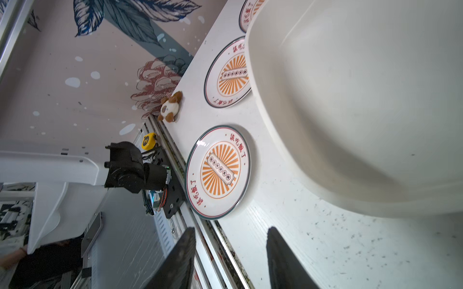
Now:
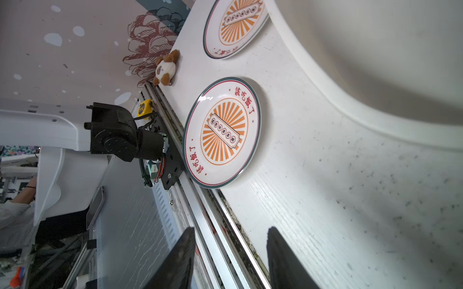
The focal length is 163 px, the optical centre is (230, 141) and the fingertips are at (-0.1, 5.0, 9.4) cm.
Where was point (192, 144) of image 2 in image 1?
[193, 178]
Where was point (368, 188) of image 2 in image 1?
[327, 224]
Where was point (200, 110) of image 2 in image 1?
[200, 149]
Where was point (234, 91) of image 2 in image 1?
[229, 136]
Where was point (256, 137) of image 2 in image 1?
[247, 177]
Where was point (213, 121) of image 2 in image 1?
[211, 159]
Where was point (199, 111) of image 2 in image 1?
[199, 149]
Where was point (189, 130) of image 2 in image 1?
[190, 165]
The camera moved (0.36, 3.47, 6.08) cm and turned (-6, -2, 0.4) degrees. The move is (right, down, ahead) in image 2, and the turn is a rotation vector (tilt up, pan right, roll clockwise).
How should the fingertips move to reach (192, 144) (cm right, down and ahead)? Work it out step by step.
Match in image 1: (193, 178)
Lens distortion: small, but non-square pixels can throw off triangulation
Depth ≈ 32.4 cm
Right of the camera = (x - centre x) * depth / focal length = (192 - 230) * 32.4 / 163 = -7.6 cm
Down from the camera = (y - centre y) * depth / focal length = (144 - 141) * 32.4 / 163 = 0.6 cm
Offset = (right, down, depth) - fingertips = (-7.6, 0.6, 32.4) - (-0.1, 5.0, 9.4) = (-7.5, -4.4, 23.0) cm
Between the fingers? no
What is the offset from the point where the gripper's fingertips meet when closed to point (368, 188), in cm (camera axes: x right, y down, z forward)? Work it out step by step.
Match in image 1: (327, 224)
Lens distortion: small
Corrected for the turn = (327, 224) rotated by (6, 2, -0.4) degrees = (331, 204)
Parallax in x = 331 - 368 = -37 px
Pixels from centre = 331 - 230 = 101 px
Depth = (focal length * move right - pixels from centre * move ahead) / parallax = (163 * 0.36 - 101 * 6.08) / (-37) = (58.68 - 614.08) / (-37) = -555.4 / (-37) = 15.0 cm
Right of the camera ≈ 12.7 cm
Down from the camera ≈ 4.0 cm
Offset = (right, down, depth) - fingertips = (12.7, 4.0, 15.0) - (-0.1, 5.0, 9.4) = (12.8, -1.0, 5.6) cm
Between the fingers? no
